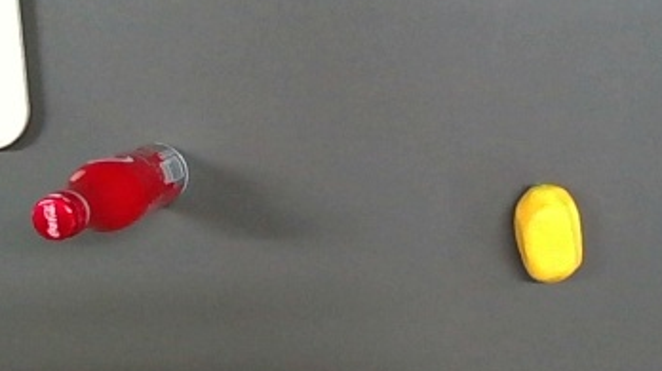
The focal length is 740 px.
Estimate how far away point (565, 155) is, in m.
0.602
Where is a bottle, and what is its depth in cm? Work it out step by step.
Location: (113, 193)
Endpoints: (100, 160), (120, 229)
Size in pixels = sqrt((120 - 100)**2 + (229 - 160)**2) = 72 px
True size ~ 5.0 cm
Distance = focal length * true size / size in pixels = 740 * 5.0 / 72 = 51.4 cm
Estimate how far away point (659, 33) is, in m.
0.582
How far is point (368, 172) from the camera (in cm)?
60.8
